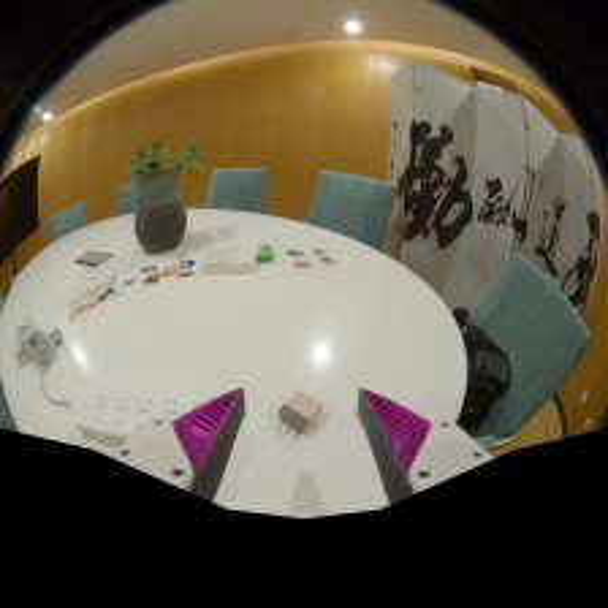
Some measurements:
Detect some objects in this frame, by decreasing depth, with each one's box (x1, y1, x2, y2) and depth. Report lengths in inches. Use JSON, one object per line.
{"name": "teal chair", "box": [206, 168, 269, 214], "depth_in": 58.1}
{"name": "teal chair", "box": [117, 185, 136, 214], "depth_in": 54.5}
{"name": "teal chair", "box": [307, 171, 396, 250], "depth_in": 46.7}
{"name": "green plastic object", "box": [255, 244, 274, 263], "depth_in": 25.8}
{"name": "dark gray vase", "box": [133, 168, 187, 252], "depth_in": 24.4}
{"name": "white power strip", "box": [201, 247, 258, 274], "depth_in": 23.9}
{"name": "black backpack", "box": [453, 307, 510, 434], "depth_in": 19.5}
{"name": "green leafy plant", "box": [128, 141, 206, 179], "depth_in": 19.1}
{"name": "beige power adapter", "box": [280, 391, 323, 434], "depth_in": 10.5}

